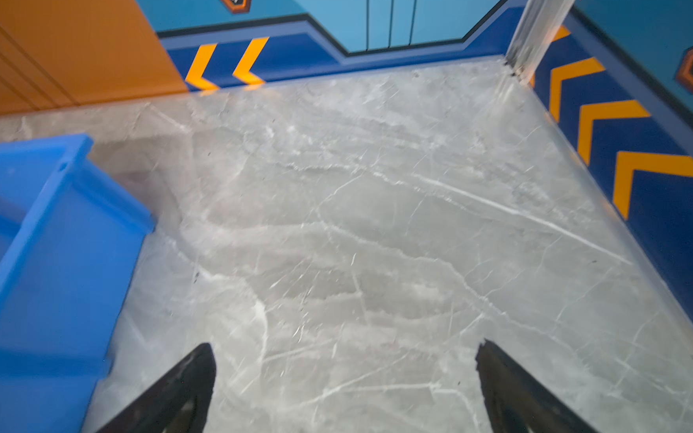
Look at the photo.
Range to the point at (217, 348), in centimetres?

24.9 cm

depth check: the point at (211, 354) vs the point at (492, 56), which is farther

the point at (492, 56)

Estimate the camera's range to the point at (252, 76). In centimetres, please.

43.9 cm

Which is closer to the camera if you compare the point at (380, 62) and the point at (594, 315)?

the point at (594, 315)

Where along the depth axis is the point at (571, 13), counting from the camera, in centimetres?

34.0 cm

